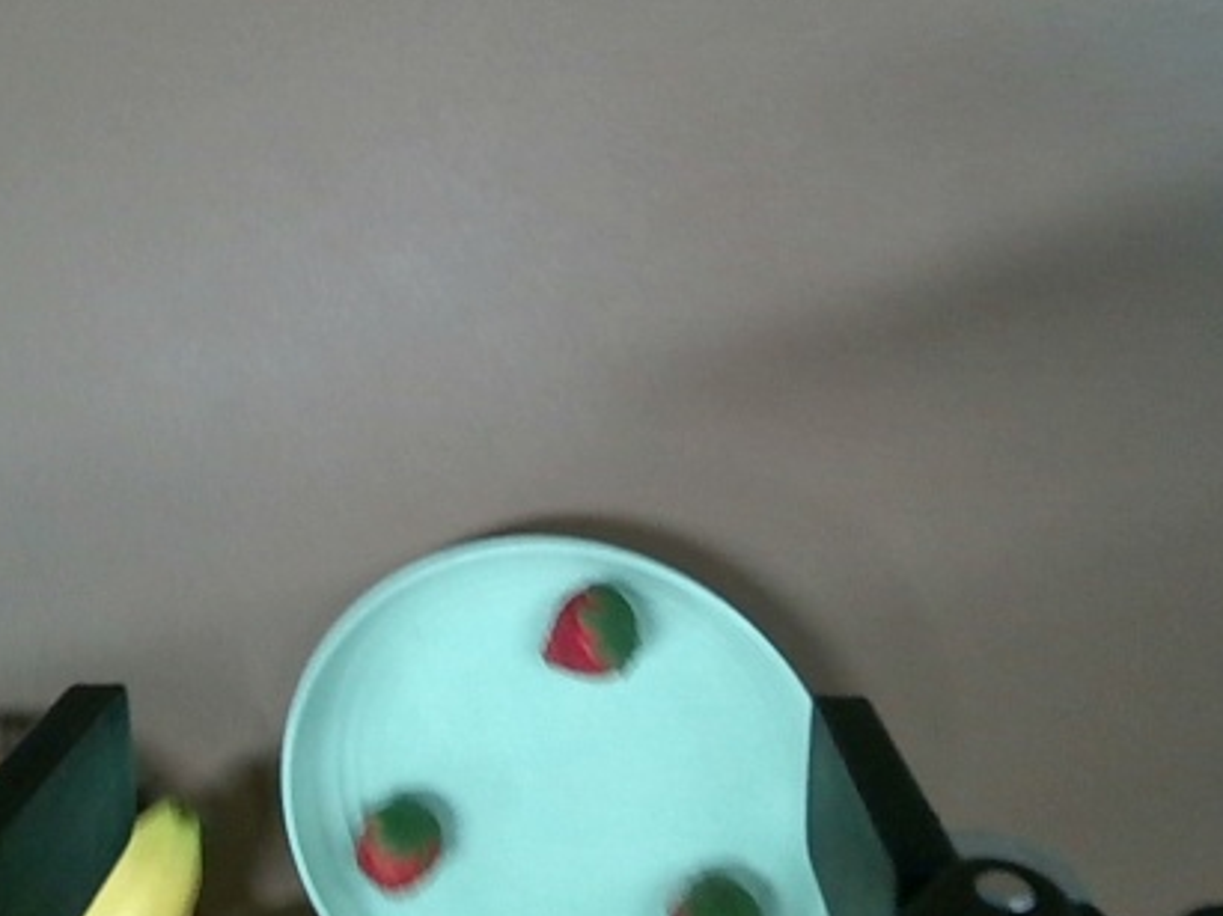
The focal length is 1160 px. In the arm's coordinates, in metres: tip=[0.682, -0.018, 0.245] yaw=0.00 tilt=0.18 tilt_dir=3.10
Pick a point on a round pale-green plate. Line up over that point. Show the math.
Round pale-green plate: at (510, 759)
Spot straight below the gripper: (638, 446)
Offset right in the picture ≈ -0.048 m
Offset up in the picture ≈ -0.116 m
Picture right, in the arm's axes = (cos(yaw), sin(yaw)) = (cos(0.00), sin(0.00)) = (1.000, 0.000)
Picture up, in the arm's axes = (-sin(yaw), cos(yaw)) = (0.000, 1.000)
Move = offset right × picture right + offset up × picture up = -0.048 × (1.000, 0.000) + (-0.116) × (0.000, 1.000) = (-0.048, -0.116) m
New position = tip + move = (0.682, -0.018) + (-0.048, -0.116) = (0.634, -0.134) m
Length of the move = √((-0.048)² + (-0.116)²) = 0.126 m
Lined up already (within 0.02 m)? 0.126 ≥ 0.02, so no
